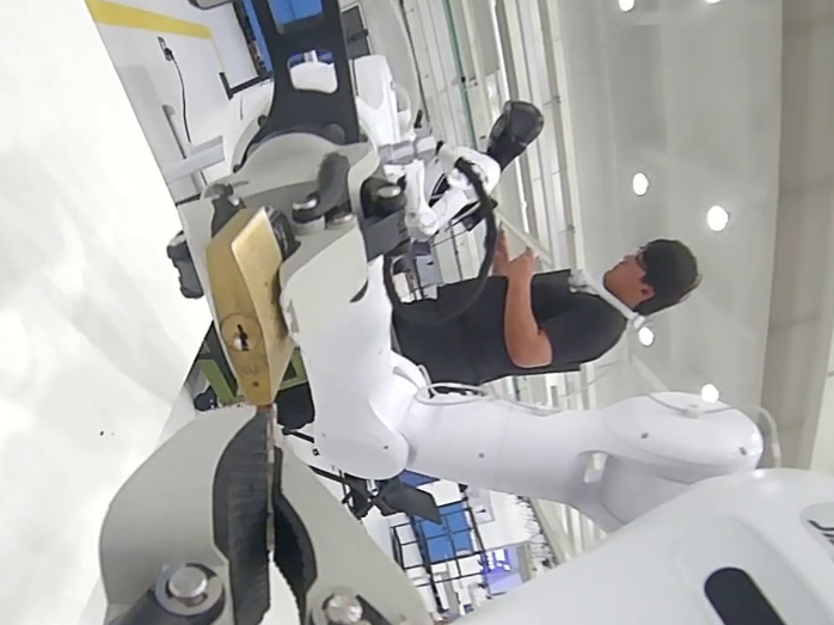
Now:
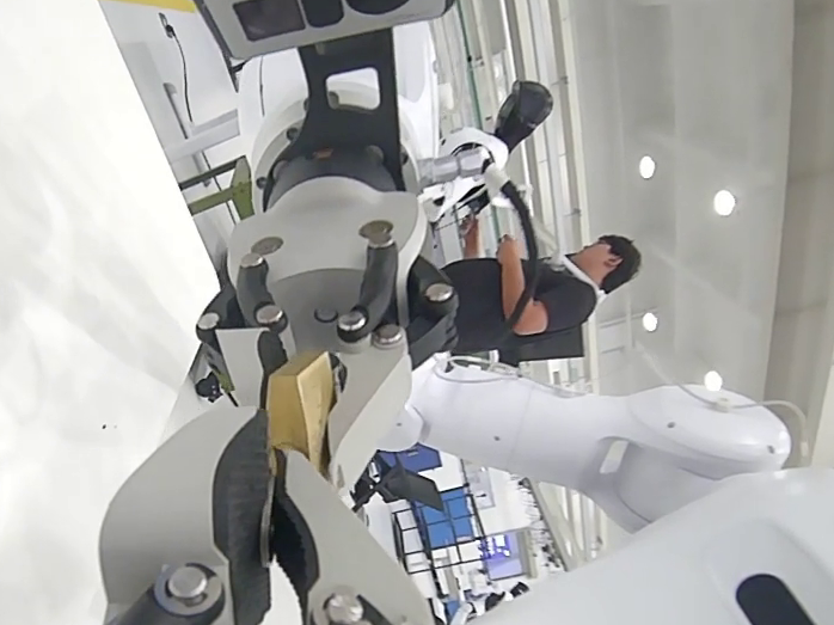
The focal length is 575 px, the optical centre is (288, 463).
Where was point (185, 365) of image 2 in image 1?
[181, 378]
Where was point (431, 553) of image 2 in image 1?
[431, 568]
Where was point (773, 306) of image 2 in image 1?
[767, 319]
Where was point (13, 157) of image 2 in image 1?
[17, 176]
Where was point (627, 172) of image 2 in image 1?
[621, 189]
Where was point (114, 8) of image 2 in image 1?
[112, 32]
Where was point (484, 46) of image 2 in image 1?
[478, 66]
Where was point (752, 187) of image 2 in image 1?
[744, 201]
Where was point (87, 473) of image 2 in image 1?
[86, 476]
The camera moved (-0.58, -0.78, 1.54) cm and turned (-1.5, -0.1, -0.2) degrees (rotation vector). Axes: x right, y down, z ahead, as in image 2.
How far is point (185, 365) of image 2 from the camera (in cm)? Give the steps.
Same point in image 1: (181, 378)
Lens distortion: small
With the camera's turn undone = (181, 378) rotated by (1.5, 0.1, 0.2) degrees = (182, 362)
Parallax in x = 182 − 185 = -3 px, too small to triangulate
Depth by eye ≈ 54.1 cm
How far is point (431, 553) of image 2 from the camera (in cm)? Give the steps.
Same point in image 1: (431, 568)
Lens distortion: small
With the camera's turn undone = (431, 568) rotated by (1.5, 0.1, 0.2) degrees = (431, 553)
Parallax in x = 431 − 431 = 0 px, too small to triangulate
Depth by eye ≈ 533.8 cm
